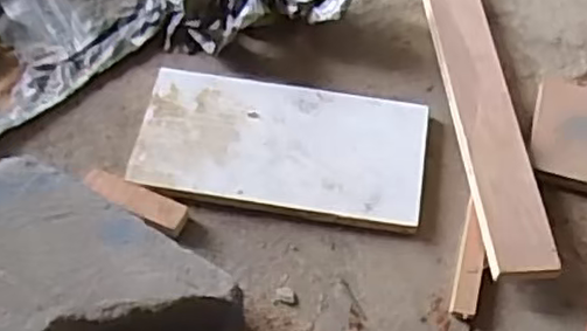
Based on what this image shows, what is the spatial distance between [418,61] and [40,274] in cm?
44.0

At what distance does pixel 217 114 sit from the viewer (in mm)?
736

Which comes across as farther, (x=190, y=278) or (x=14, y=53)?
(x=14, y=53)

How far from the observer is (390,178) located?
70.3cm

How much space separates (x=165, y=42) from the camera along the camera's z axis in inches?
31.24

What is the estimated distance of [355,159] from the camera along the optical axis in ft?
2.345

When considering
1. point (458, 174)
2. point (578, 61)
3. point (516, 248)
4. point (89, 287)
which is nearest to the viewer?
point (89, 287)

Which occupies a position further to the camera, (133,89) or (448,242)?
(133,89)

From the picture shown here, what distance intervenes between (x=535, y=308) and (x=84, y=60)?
503mm

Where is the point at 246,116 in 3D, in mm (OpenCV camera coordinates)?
(-45, -47, 734)

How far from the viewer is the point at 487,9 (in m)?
0.835

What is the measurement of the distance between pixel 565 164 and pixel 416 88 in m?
0.171

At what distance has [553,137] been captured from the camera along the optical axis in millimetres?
721

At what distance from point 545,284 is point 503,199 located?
0.278ft

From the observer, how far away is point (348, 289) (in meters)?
0.656

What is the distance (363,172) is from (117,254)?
245mm

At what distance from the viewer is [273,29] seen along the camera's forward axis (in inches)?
31.38

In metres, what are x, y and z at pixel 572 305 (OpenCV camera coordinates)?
(0.250, 0.125, 0.655)

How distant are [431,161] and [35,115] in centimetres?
38.7

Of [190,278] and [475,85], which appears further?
[475,85]

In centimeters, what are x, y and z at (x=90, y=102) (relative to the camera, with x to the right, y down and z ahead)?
(-20.2, -6.2, 75.7)

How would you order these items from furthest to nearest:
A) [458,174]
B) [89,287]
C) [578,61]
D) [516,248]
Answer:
[578,61]
[458,174]
[516,248]
[89,287]

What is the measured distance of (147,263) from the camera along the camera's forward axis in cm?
58.3
